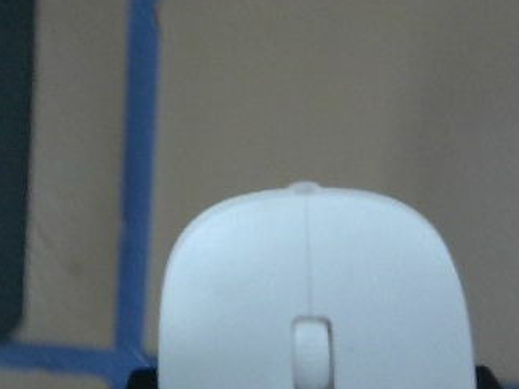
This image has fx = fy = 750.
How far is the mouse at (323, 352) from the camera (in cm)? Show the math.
Real size ≈ 5.8 cm
Endpoints: (159, 352), (471, 352)
Size in the image = 471 - 159 = 312 px
Depth = focal length × real size / size in the image = 750 × 5.8 / 312 = 13.9 cm
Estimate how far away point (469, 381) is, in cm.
13.7
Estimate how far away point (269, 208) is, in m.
0.142
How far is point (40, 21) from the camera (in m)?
0.223
